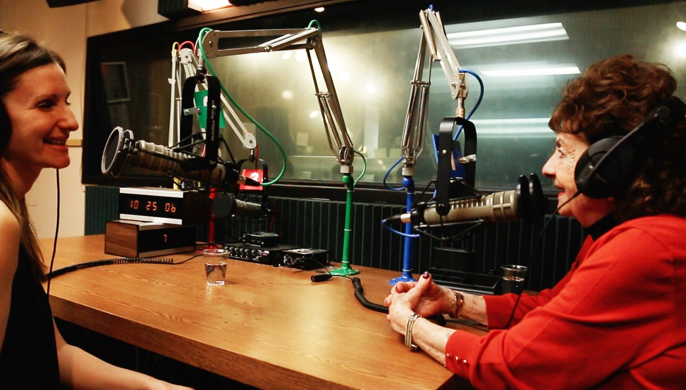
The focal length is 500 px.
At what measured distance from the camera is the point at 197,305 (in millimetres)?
1229

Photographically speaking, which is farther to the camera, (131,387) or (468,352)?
(131,387)

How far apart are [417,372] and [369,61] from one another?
5.71 ft

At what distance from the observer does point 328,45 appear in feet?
8.08

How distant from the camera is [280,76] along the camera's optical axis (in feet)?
8.56

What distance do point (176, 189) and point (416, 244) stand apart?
1027 mm

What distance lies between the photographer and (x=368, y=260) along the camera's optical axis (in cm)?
206

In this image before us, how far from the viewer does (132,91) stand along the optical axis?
3.30 metres

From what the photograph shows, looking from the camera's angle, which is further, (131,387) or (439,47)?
(439,47)

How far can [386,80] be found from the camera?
7.43 ft

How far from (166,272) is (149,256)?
286 mm

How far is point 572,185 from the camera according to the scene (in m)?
1.01

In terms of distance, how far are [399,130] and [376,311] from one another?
1145 millimetres

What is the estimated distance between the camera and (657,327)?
755 millimetres

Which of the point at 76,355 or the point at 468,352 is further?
the point at 76,355

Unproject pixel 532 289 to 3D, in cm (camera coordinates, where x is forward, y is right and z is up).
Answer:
(170, 66, -33)

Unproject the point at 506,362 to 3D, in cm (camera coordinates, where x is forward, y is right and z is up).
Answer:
(79, 26, -27)

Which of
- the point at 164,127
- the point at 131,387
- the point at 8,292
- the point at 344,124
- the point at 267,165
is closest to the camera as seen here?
the point at 8,292

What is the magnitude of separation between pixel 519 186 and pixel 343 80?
1.49 metres

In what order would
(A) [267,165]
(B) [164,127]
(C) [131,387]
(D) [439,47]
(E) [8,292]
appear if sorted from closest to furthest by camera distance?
(E) [8,292] → (C) [131,387] → (D) [439,47] → (A) [267,165] → (B) [164,127]

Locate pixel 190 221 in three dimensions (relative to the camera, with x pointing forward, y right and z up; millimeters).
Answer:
(2037, -620, -110)

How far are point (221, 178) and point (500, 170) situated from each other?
1079 mm

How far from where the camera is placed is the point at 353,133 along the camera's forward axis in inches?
92.0
